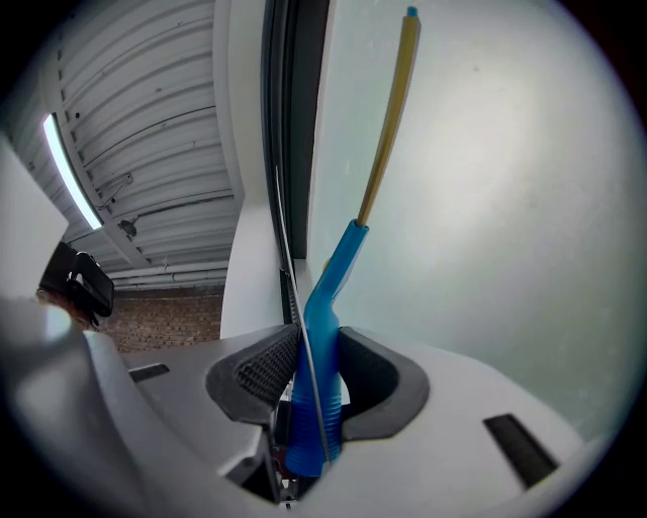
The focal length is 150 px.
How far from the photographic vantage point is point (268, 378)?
0.063 meters

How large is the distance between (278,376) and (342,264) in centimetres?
7.6

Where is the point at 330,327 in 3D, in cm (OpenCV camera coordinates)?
(0.5, 4.5, 8.9)

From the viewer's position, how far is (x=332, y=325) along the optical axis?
90mm

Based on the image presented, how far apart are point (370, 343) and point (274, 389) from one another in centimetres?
5.9

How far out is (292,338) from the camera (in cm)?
8.5

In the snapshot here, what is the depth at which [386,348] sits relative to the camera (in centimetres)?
6.1

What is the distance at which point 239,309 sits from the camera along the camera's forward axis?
1.625 feet

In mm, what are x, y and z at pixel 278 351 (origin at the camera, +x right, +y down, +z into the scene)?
(-23, 51, 71)

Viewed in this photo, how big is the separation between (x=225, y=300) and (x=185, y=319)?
1392 millimetres

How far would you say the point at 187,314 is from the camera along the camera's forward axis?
1.261 meters

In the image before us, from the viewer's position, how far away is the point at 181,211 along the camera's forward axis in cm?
115.8

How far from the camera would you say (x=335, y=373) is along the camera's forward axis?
8.2cm

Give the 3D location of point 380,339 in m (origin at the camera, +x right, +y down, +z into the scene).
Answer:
(0.030, 0.044, 0.070)

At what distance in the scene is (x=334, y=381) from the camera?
0.080 meters
